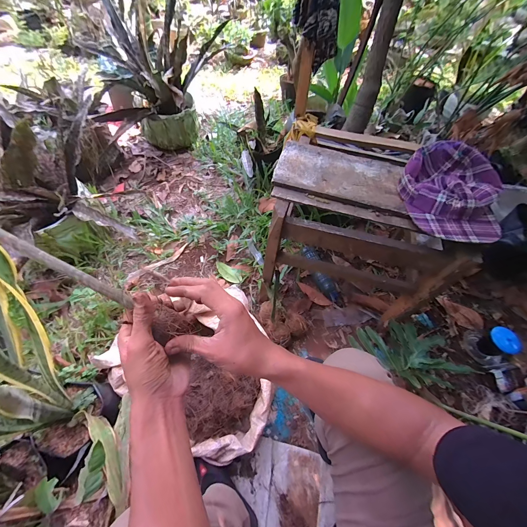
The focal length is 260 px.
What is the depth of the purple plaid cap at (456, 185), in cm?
55.0
